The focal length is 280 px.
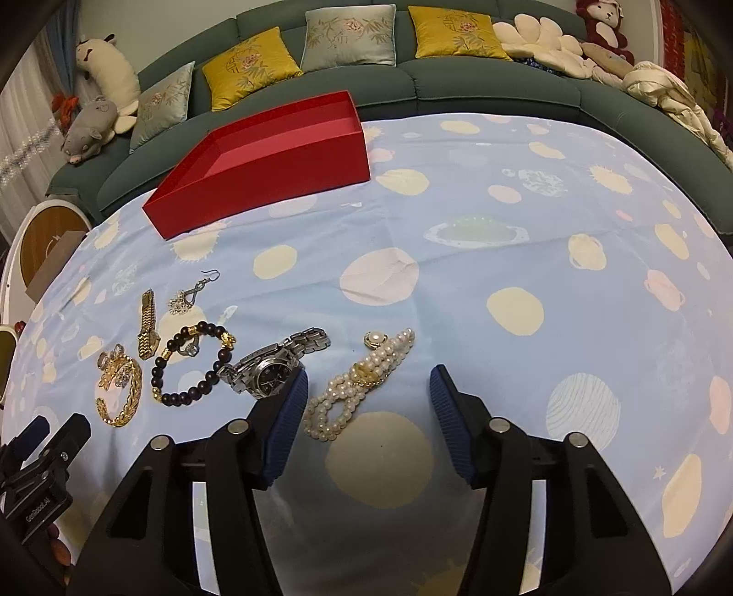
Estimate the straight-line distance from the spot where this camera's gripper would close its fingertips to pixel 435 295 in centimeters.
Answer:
6.0

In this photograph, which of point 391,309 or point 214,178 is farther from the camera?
point 214,178

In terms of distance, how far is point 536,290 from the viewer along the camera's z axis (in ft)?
0.481

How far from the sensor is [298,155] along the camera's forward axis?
0.212 metres

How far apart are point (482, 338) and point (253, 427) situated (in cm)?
11.3

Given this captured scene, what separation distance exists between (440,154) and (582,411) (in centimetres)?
26.2

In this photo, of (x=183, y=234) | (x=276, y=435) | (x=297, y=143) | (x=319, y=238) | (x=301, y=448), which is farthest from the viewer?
(x=297, y=143)

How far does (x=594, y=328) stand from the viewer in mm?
124

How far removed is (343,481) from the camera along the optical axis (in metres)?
0.104

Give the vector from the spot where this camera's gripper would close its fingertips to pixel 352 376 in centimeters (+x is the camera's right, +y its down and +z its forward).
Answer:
(-0.8, 0.0, 0.0)

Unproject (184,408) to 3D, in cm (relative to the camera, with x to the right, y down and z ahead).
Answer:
(-10.9, 6.6, 13.4)

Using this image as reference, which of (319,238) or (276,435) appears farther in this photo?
(319,238)

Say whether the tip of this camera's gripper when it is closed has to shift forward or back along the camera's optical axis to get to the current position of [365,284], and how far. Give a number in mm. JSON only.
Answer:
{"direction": "forward", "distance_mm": 40}

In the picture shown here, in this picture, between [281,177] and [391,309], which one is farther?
[281,177]

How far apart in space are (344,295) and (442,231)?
0.270 feet

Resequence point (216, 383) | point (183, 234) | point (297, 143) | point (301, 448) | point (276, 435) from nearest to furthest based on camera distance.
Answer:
point (276, 435)
point (301, 448)
point (216, 383)
point (183, 234)
point (297, 143)

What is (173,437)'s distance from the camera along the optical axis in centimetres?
12.2

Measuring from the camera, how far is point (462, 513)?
0.087 meters

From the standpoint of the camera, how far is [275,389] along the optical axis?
13.0 centimetres

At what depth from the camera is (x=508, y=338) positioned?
133mm

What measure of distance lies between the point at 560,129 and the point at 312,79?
874 mm

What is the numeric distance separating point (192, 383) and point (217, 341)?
3.2cm

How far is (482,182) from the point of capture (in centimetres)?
22.1

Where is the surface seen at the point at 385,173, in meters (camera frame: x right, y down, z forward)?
(0.018, -0.115, 0.246)

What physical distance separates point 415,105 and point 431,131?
1.970ft

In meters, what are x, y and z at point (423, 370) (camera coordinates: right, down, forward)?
(0.028, 0.035, 0.132)

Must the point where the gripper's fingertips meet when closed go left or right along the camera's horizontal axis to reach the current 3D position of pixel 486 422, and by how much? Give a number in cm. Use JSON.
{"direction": "right", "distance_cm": 3.7}
